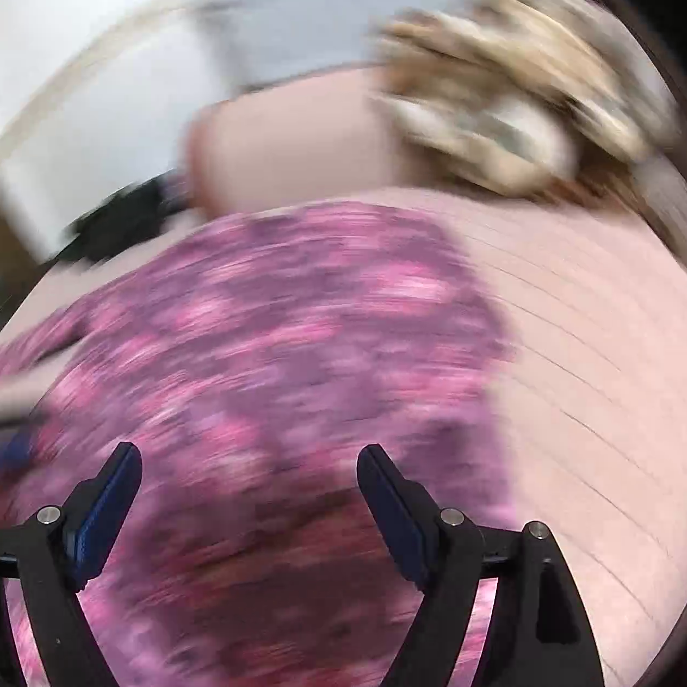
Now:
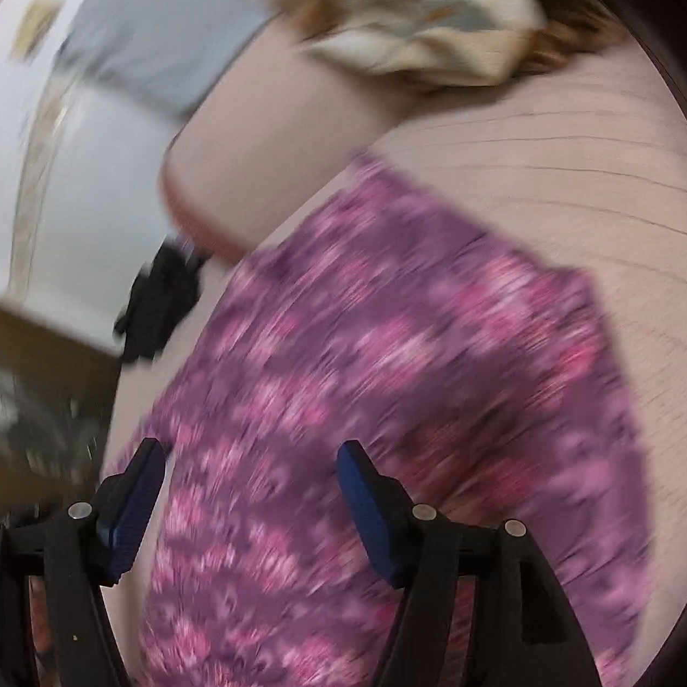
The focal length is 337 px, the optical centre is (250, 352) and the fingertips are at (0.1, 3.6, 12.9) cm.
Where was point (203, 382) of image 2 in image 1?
[149, 282]
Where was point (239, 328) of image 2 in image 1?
[202, 257]
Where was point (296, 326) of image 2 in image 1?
[258, 270]
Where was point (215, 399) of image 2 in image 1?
[155, 298]
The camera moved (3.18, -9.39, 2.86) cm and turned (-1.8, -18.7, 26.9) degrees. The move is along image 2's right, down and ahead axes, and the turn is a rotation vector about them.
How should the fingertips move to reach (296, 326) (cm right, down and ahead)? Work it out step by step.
Match in image 1: (258, 270)
Lens distortion: small
With the camera's turn undone = (258, 270) rotated by (1.8, 18.7, -26.9) degrees = (325, 234)
Shift in y = 234 - 326 = -92 px
Pixels from centre = 234 - 352 = -118 px
Depth = (focal length * move down - pixels from centre * move ahead) / shift = (337 * (-9.39) - (-118) * 2.86) / (-92) = (-3164.43 - (-337.48)) / (-92) = -2826.95 / (-92) = 30.7 cm
Right of the camera = (x - centre x) * depth / focal length = (296 - 250) * 30.7 / 337 = 4.2 cm
Down from the camera = (y - centre y) * depth / focal length = (326 - 352) * 30.7 / 337 = -2.4 cm
From the fingertips = (right, down, depth) - fingertips = (4.2, -2.4, 30.7) - (0.1, 3.6, 12.9) = (4.1, -6.0, 17.8) cm
If I closed now, would that point be between the fingertips? no
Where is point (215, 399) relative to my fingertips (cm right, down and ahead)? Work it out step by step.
Match in image 1: (155, 298)
Lens distortion: small
With the camera's turn undone = (155, 298) rotated by (1.8, 18.7, -26.9) degrees = (248, 312)
Shift in y = 312 - 399 = -87 px
Pixels from centre = 312 - 352 = -40 px
Depth = (focal length * move down - pixels from centre * move ahead) / shift = (337 * (-9.39) - (-40) * 2.86) / (-87) = (-3164.43 - (-114.4)) / (-87) = -3050.03 / (-87) = 35.1 cm
Right of the camera = (x - centre x) * depth / focal length = (215 - 250) * 35.1 / 337 = -3.6 cm
Down from the camera = (y - centre y) * depth / focal length = (399 - 352) * 35.1 / 337 = 4.9 cm
From the fingertips = (right, down, depth) - fingertips = (-3.6, 4.9, 35.1) - (0.1, 3.6, 12.9) = (-3.7, 1.3, 22.2) cm
If I closed now, would that point be between the fingertips? no
